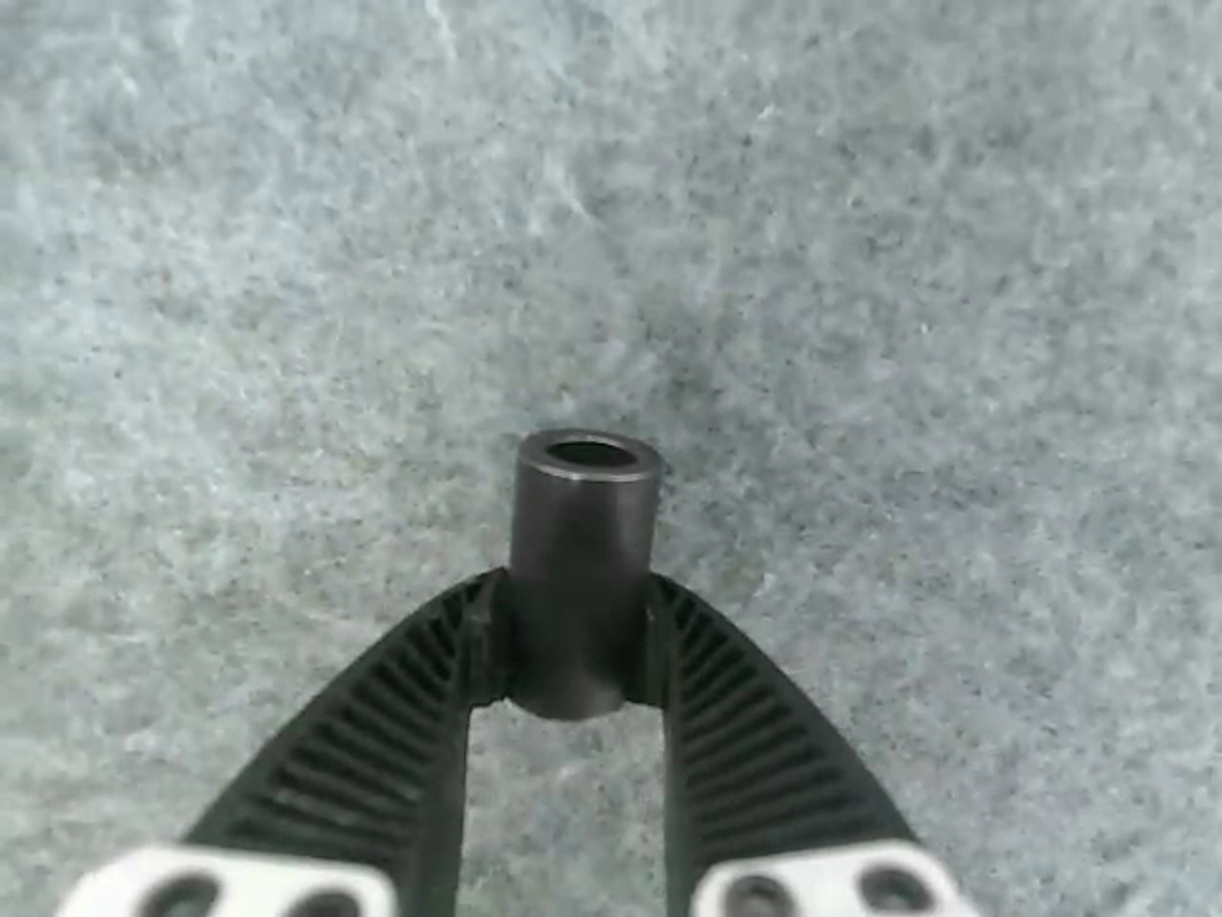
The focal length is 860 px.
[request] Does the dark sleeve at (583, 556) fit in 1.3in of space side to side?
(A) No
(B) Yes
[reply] B
